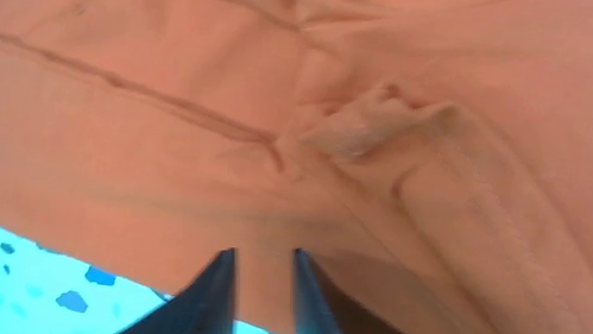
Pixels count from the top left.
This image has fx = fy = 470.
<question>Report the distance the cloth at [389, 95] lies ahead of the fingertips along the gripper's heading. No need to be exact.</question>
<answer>Approx. 5 cm.</answer>
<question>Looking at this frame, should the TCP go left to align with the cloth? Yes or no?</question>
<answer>No.</answer>
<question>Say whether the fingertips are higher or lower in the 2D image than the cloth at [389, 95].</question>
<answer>Lower.</answer>
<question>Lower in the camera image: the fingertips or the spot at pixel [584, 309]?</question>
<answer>The spot at pixel [584, 309].</answer>
